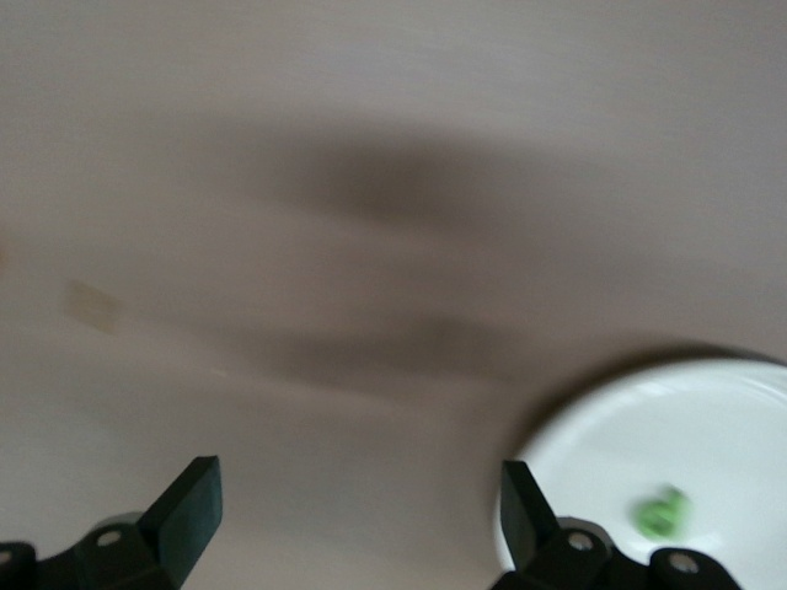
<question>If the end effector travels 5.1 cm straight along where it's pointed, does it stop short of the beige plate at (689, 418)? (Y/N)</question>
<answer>Y</answer>
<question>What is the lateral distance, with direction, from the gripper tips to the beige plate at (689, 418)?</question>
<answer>17 cm right</answer>
